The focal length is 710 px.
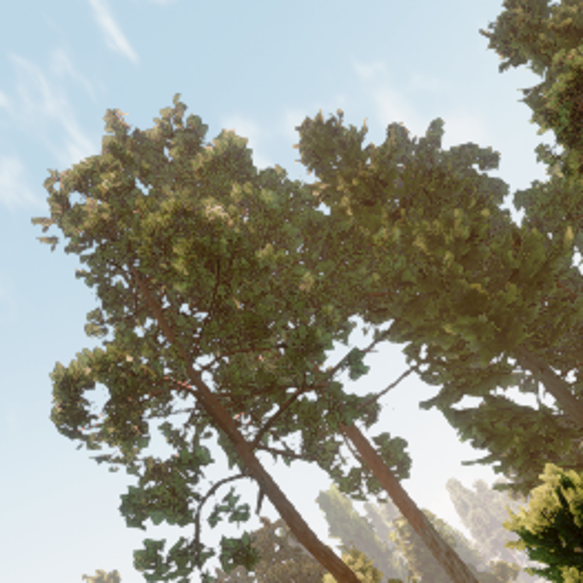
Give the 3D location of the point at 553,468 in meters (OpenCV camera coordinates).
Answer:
(4.55, 3.27, 13.45)

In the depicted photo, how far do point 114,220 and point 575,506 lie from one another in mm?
39763

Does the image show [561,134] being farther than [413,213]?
No

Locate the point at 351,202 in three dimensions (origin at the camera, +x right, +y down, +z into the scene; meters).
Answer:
(4.09, -6.53, 61.66)

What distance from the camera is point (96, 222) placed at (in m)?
44.6

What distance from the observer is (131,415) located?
40.2 m

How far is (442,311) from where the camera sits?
5572 centimetres

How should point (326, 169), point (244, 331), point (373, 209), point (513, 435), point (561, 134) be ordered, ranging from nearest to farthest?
point (561, 134) < point (244, 331) < point (513, 435) < point (373, 209) < point (326, 169)

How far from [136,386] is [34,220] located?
18323 mm

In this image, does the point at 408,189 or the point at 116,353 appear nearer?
the point at 116,353

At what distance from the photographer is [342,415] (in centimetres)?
4107

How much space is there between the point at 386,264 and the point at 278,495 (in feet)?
75.4

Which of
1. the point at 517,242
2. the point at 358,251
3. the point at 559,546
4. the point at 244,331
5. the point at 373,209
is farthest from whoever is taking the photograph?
the point at 373,209

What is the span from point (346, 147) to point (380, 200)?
282 inches

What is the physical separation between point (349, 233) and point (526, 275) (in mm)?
13140

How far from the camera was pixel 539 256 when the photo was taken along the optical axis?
182 ft

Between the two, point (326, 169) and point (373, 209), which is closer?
point (373, 209)

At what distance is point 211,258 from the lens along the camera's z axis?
4155cm

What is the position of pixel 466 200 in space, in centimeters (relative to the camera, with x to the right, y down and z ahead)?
(1274, -630, 6145)

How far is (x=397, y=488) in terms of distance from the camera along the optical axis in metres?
52.2

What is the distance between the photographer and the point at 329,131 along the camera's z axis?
68.9 meters

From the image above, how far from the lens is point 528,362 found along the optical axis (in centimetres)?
5476

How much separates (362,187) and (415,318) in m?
12.8
